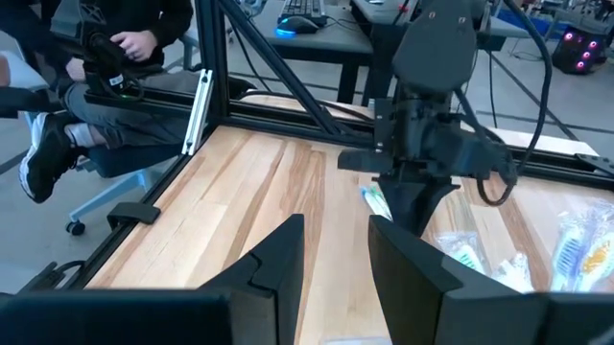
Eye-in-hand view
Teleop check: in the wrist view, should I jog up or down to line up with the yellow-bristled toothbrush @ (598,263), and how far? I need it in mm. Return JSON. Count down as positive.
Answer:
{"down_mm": 63}
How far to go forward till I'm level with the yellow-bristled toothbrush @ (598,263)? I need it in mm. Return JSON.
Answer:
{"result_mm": 64}
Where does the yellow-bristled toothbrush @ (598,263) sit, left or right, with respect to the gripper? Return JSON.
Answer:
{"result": "right"}
